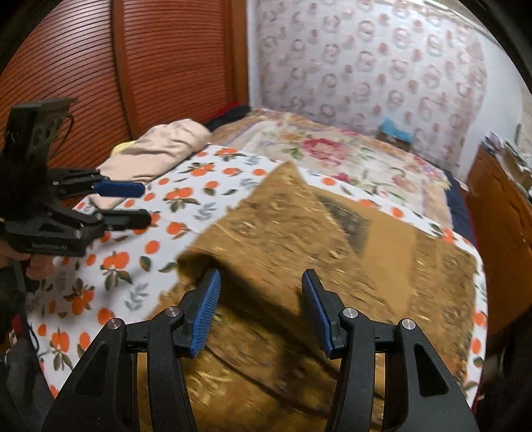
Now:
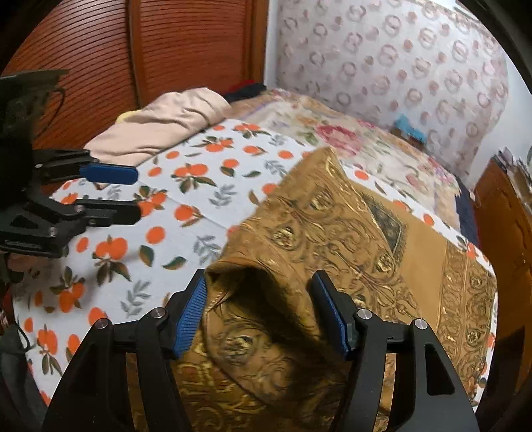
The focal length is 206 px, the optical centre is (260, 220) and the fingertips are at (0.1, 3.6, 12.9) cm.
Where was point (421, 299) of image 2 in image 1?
[385, 282]
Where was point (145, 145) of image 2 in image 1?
[139, 174]
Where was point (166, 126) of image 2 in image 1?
[156, 156]
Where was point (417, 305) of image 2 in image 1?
[376, 286]
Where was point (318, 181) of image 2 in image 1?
[276, 188]
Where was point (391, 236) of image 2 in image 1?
[352, 230]
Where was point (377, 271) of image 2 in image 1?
[332, 258]
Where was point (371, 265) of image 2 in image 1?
[326, 253]
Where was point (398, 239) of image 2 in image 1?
[359, 232]
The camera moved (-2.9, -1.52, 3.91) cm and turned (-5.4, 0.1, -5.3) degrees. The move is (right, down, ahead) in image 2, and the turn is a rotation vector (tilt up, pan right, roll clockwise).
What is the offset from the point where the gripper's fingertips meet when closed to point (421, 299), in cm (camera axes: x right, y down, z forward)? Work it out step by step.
Same point in image 1: (385, 282)
Lens distortion: too large to triangulate
Depth ≈ 13.5 cm
Right of the camera ≈ 14.8 cm
Down from the camera ≈ 7.2 cm
Offset = (right, down, depth) − fingertips = (14.8, 7.2, 13.5) − (0.1, 3.6, 12.9) = (14.7, 3.6, 0.6) cm
Would the fingertips close on that exact spot? no
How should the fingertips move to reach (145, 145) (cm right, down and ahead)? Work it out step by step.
Same point in image 1: (139, 174)
Lens distortion: too large to triangulate
Depth ≈ 25.0 cm
Right of the camera ≈ -16.7 cm
Down from the camera ≈ -11.0 cm
Offset = (right, down, depth) − fingertips = (-16.7, -11.0, 25.0) − (0.1, 3.6, 12.9) = (-16.8, -14.6, 12.1) cm
Would the fingertips close on that exact spot? no
